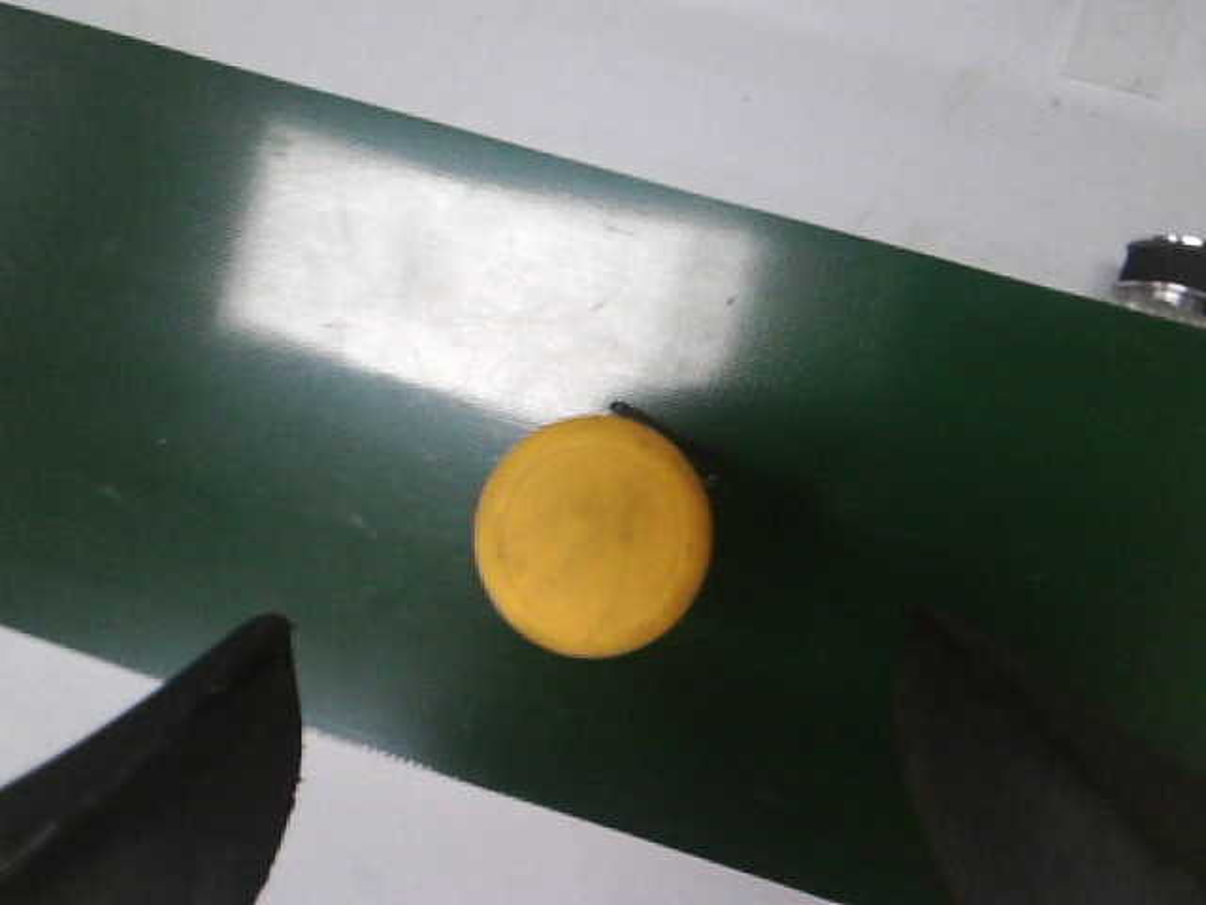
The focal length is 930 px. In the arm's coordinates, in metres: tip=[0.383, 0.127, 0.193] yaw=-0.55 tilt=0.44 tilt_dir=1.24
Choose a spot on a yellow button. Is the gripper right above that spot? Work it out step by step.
Yellow button: at (592, 532)
Where the gripper would land: (638, 648)
Gap right in the picture ≈ -0.007 m
Gap up in the picture ≈ 0.018 m
Picture right, in the arm's axes = (cos(yaw), sin(yaw)) = (cos(-0.55), sin(-0.55)) = (0.853, -0.523)
Picture up, in the arm's axes = (-sin(yaw), cos(yaw)) = (0.523, 0.853)
Move = gap right × picture right + gap up × picture up = -0.007 × (0.853, -0.523) + 0.018 × (0.523, 0.853) = (0.003, 0.019) m
New position = tip + move = (0.383, 0.127) + (0.003, 0.019) = (0.386, 0.146) m
Distance to move = √(0.003² + 0.019²) = 0.019 m
Lined up (within 0.02 m)? 0.019 < 0.02, so yes
